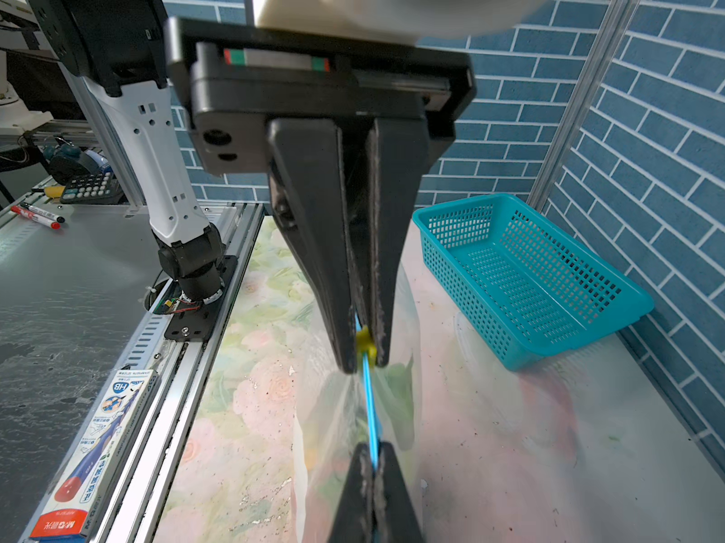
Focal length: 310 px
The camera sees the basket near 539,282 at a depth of 63.2 centimeters.
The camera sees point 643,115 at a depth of 54.6 centimeters.
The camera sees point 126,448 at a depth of 38.3 centimeters.
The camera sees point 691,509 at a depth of 35.9 centimeters.
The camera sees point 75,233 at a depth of 69.0 centimeters.
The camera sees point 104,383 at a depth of 44.8 centimeters.
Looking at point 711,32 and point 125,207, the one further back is point 125,207.
